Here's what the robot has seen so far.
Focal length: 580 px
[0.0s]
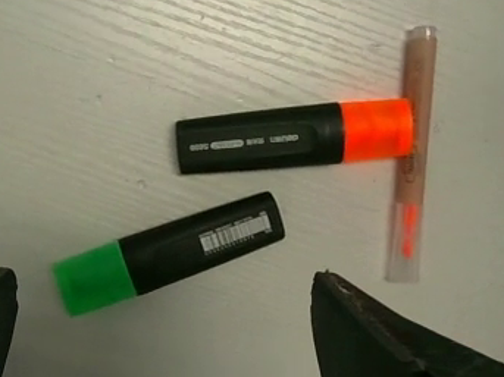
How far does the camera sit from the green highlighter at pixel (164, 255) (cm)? 25.0
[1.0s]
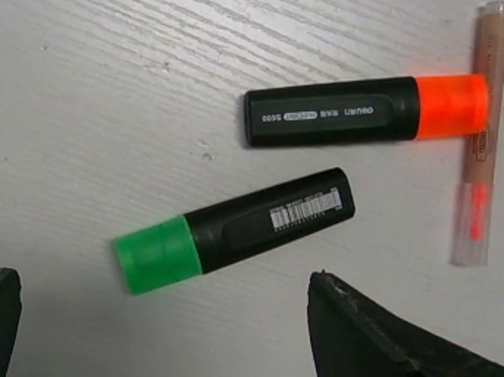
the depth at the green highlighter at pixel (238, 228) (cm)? 24.2
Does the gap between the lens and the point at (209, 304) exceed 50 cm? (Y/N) N.
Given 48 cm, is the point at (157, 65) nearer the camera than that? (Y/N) Y.
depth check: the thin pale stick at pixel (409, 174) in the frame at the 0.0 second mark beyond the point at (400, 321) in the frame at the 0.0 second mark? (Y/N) Y.
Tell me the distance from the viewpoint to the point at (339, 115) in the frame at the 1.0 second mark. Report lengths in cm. 25.0
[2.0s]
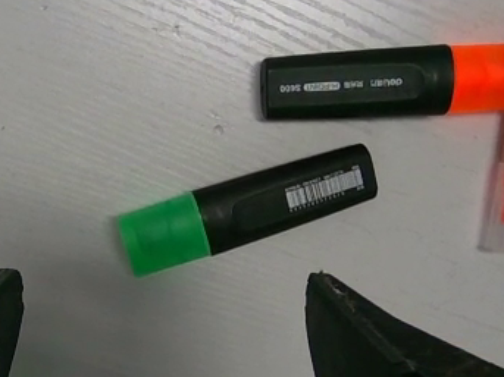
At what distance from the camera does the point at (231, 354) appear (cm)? 25.1
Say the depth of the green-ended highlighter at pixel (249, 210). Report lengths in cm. 22.6
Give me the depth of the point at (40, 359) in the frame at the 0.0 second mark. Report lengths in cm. 25.8
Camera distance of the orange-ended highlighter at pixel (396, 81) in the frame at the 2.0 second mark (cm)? 23.1
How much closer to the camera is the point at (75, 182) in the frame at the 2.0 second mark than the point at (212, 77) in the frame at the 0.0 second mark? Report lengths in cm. 3.5
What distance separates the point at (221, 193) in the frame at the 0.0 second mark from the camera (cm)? 26.7
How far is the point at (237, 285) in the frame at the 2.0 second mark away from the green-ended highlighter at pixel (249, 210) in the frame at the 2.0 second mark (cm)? 3.9
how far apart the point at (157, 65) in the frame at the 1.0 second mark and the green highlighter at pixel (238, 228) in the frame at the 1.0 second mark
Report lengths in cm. 7.7
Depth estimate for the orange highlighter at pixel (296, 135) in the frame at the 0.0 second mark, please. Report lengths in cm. 25.7
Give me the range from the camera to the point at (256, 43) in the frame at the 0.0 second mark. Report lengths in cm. 26.3
